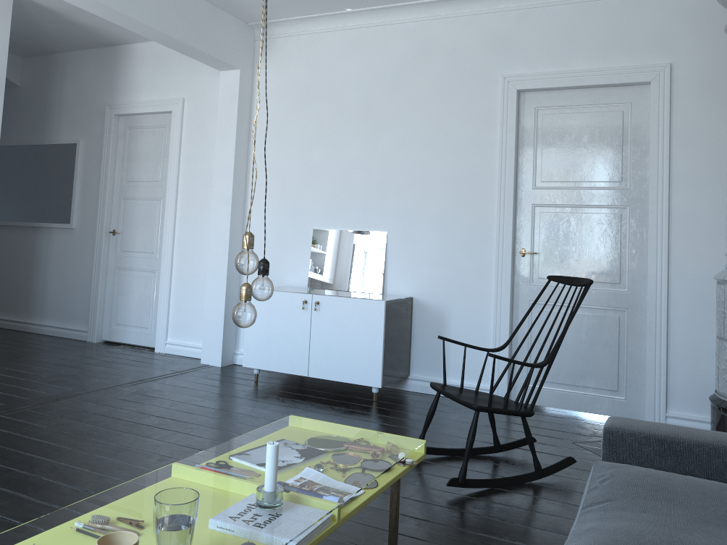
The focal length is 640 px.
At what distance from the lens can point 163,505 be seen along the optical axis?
56.9 inches

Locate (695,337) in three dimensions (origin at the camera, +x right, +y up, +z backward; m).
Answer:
(2.18, -0.42, -4.26)

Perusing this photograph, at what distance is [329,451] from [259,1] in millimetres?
5294

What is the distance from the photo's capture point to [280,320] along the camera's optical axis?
16.4ft

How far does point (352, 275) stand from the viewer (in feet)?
17.4

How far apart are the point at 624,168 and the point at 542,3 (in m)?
1.38

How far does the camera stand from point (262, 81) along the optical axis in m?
5.72

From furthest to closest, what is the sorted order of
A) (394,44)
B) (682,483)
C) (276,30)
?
(276,30), (394,44), (682,483)

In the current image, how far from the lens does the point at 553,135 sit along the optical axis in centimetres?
466

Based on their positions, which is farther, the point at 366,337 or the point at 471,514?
the point at 366,337

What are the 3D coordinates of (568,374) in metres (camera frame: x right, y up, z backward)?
(1.47, -0.72, -4.67)

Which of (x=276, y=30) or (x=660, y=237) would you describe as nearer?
(x=660, y=237)

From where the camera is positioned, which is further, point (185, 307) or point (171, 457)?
point (185, 307)

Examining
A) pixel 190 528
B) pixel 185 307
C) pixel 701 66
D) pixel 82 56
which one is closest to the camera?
pixel 190 528

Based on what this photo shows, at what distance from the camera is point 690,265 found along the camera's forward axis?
4.26m

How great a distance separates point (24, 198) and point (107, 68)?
1785mm

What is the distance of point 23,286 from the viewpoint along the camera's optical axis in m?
7.12

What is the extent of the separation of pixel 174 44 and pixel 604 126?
340cm

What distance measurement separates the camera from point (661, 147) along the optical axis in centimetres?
428

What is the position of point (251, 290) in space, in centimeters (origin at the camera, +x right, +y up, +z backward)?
(-34, -5, -194)

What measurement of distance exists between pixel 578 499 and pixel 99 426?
2639mm

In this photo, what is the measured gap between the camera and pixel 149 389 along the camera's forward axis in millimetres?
4791

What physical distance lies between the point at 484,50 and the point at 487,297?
1.92 meters
